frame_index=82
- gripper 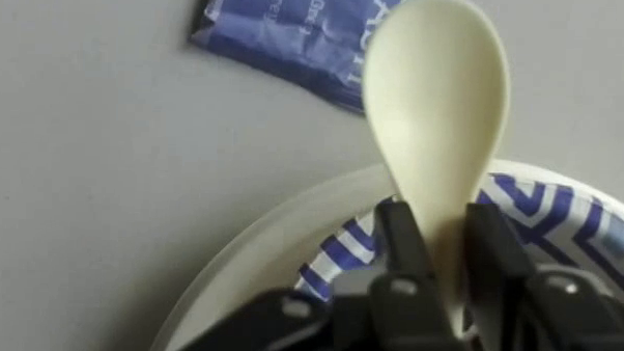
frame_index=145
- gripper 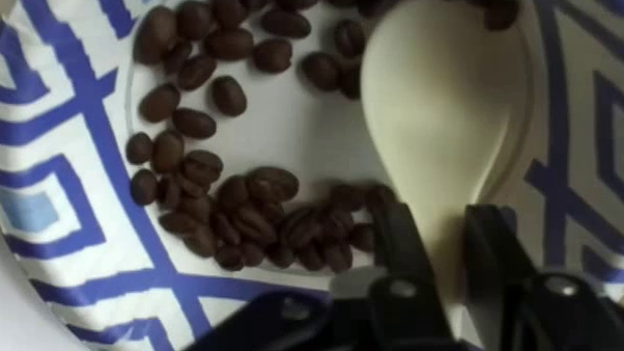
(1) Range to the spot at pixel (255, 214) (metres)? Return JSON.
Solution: {"result_m": 0.205}
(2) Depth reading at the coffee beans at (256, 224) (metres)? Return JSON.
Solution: {"result_m": 0.206}
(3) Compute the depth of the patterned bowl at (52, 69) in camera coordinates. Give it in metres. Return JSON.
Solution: {"result_m": 0.159}
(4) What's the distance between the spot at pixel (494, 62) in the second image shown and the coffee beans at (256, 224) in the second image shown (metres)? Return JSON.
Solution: {"result_m": 0.075}
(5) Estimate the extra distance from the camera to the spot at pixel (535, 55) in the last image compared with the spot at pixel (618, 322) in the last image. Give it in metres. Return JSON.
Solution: {"result_m": 0.063}
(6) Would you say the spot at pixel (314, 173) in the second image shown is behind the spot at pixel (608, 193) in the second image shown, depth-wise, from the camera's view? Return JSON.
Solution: {"result": true}
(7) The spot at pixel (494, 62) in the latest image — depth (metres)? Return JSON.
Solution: {"result_m": 0.183}
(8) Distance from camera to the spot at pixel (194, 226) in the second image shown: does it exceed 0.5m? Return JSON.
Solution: {"result": false}
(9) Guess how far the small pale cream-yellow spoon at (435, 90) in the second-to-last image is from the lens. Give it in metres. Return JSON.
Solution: {"result_m": 0.178}
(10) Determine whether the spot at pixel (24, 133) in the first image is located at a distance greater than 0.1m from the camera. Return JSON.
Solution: {"result": true}
